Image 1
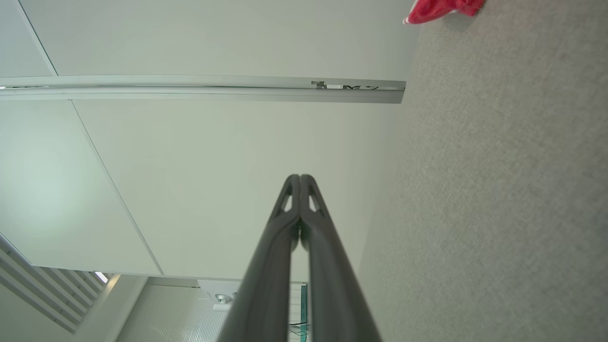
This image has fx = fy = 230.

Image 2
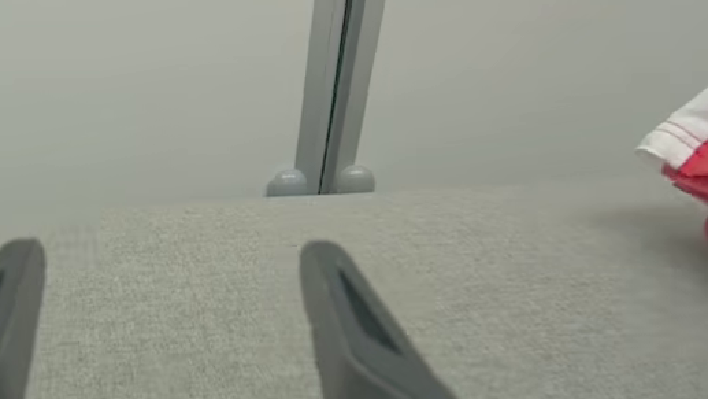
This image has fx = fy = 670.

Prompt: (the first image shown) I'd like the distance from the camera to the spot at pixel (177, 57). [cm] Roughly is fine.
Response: ~61 centimetres

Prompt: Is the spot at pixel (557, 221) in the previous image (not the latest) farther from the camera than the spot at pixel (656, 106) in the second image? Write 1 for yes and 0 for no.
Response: 0

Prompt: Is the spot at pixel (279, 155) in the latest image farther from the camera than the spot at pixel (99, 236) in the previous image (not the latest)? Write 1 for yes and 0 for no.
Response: 0

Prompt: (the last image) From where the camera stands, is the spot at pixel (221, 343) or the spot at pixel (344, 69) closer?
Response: The spot at pixel (221, 343)

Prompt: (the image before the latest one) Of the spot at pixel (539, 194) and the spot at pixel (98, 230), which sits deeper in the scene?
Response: The spot at pixel (98, 230)

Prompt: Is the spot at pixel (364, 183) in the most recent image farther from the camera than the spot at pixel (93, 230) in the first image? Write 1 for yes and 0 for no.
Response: 0

